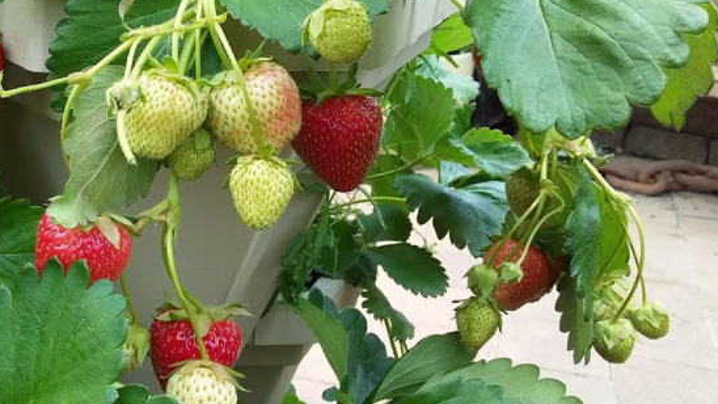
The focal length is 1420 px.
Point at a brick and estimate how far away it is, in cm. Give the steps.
Position in the image: (666, 144)
Endpoints: (626, 138), (706, 151)
Apparent span = √((706 − 626)² + (151 − 138)²) = 81 px
Real span ≈ 12.5 cm
Distance from the camera = focal length × real span / apparent span = 1420 × 12.5 / 81 = 219.1 cm
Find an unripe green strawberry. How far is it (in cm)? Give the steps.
Position in the image: (266, 108)
Endpoints: (210, 131), (298, 87)
Apparent span = √((298 − 210)² + (131 − 87)²) = 98 px
Real span ≈ 3.0 cm
Distance from the camera = focal length × real span / apparent span = 1420 × 3.0 / 98 = 43.5 cm
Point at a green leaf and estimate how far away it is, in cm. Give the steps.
Position in the image: (578, 26)
Endpoints: (468, 16), (699, 32)
Apparent span = √((699 − 468)² + (32 − 16)²) = 232 px
Real span ≈ 6.8 cm
Distance from the camera = focal length × real span / apparent span = 1420 × 6.8 / 232 = 41.6 cm
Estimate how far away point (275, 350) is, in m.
0.607
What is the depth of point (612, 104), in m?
0.411
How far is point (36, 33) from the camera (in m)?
0.467
